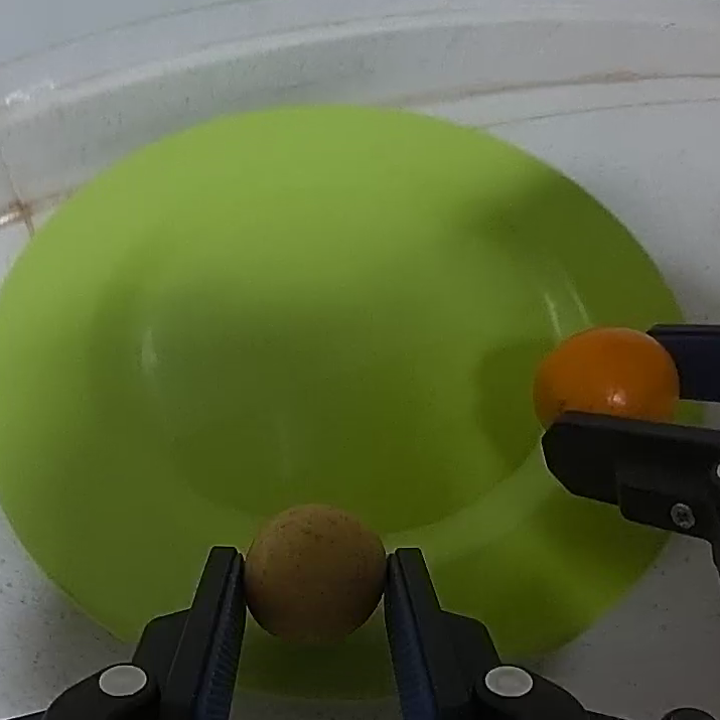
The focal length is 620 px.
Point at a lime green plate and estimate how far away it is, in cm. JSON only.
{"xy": [281, 289], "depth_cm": 19.7}
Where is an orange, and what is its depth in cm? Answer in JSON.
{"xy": [607, 372], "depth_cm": 12.3}
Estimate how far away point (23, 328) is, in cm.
17.2
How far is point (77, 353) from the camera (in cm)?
17.3
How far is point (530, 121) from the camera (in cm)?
27.3
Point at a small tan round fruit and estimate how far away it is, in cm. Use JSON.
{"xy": [315, 571], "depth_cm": 10.2}
